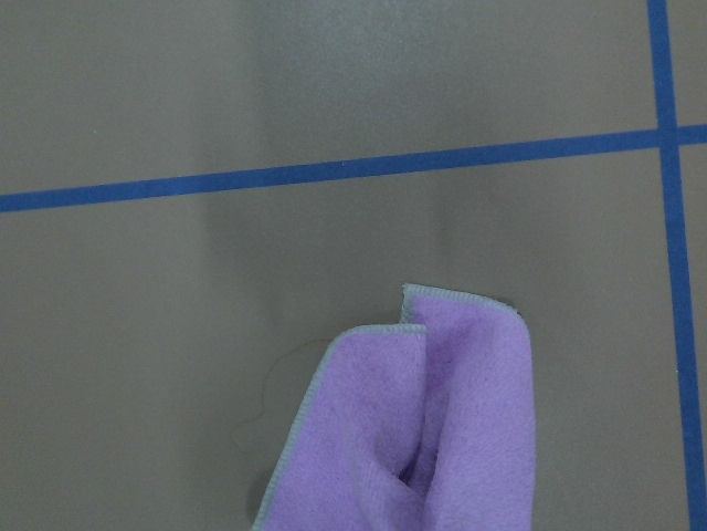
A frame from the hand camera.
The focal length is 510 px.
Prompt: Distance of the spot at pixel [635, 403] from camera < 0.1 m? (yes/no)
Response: no

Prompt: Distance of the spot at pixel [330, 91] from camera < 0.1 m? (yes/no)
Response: no

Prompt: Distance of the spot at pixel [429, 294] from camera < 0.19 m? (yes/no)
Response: no

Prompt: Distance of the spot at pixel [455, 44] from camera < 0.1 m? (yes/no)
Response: no

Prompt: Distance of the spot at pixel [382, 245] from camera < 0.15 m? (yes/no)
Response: no

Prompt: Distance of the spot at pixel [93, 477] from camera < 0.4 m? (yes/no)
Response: yes

